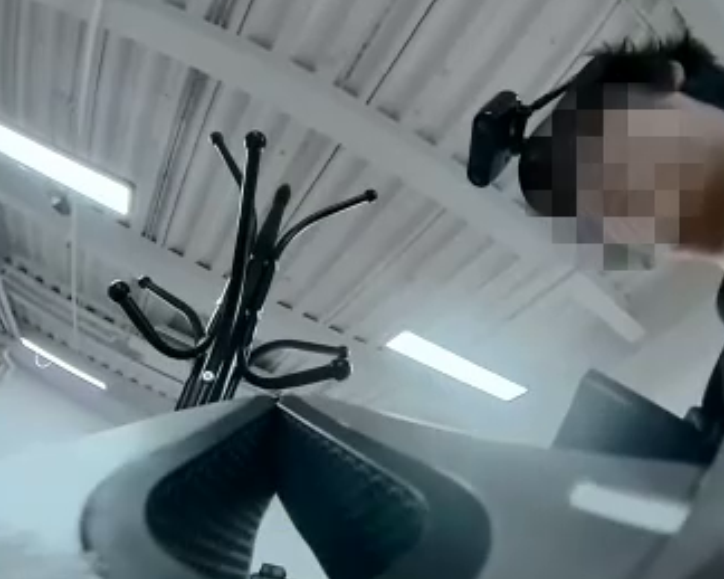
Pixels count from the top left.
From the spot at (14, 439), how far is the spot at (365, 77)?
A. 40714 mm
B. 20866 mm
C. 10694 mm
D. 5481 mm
D. 5481 mm
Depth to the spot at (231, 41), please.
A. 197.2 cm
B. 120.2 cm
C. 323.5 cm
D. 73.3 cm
B. 120.2 cm
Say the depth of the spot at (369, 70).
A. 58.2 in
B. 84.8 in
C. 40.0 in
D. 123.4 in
A. 58.2 in
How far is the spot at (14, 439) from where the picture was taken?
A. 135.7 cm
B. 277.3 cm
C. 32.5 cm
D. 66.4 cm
B. 277.3 cm
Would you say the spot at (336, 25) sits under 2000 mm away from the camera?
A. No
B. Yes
B. Yes
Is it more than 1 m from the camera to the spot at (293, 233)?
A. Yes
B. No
B. No
